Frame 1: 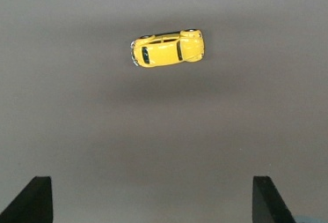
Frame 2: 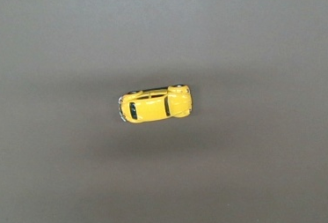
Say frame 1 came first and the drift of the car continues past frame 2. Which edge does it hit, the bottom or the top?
the bottom

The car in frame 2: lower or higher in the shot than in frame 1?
lower

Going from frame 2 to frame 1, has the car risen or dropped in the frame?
risen

